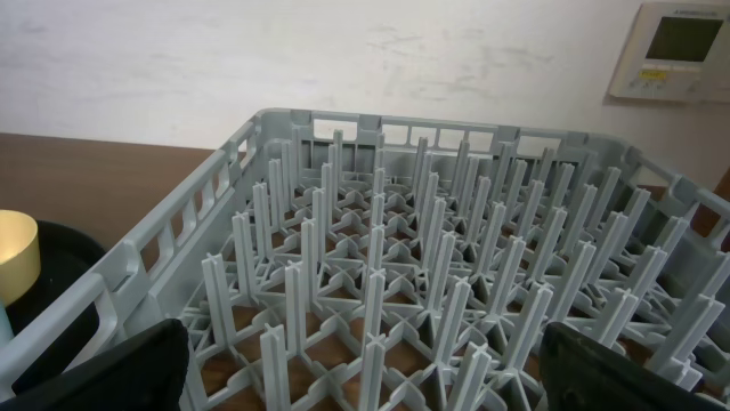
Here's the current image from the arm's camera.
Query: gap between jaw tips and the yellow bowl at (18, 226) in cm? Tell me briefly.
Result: 38.8 cm away.
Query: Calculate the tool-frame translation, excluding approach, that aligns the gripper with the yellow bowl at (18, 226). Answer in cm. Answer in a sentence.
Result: It's 31.0 cm left and 8.4 cm down in the gripper's frame.
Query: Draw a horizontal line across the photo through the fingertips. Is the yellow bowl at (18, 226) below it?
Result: No.
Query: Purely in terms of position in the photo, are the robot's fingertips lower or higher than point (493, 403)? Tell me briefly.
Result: The robot's fingertips are higher in the photo.
